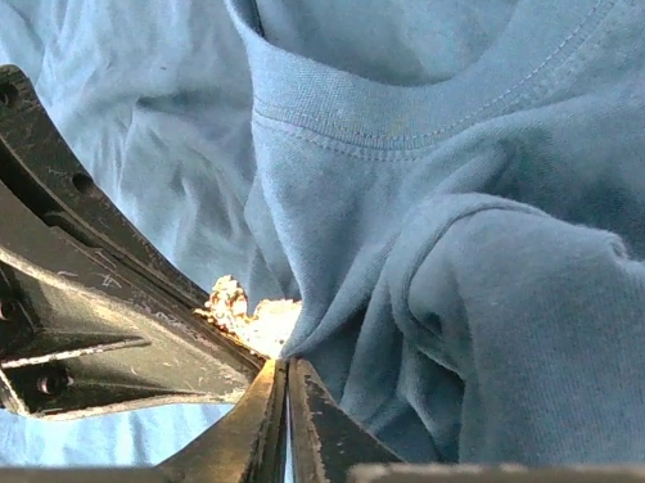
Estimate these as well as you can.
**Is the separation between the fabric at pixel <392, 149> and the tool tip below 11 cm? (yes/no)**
yes

